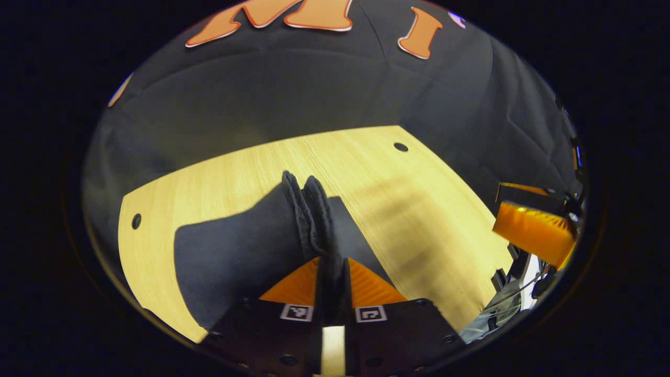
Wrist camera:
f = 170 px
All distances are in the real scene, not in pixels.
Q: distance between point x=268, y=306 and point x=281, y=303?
approx. 8 millimeters
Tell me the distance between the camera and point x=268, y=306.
approx. 60 millimeters
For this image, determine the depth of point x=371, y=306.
approx. 65 millimeters
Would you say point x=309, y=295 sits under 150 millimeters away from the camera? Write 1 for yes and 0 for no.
1
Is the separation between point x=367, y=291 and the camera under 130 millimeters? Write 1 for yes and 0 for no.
1
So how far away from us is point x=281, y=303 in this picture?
approx. 66 millimeters
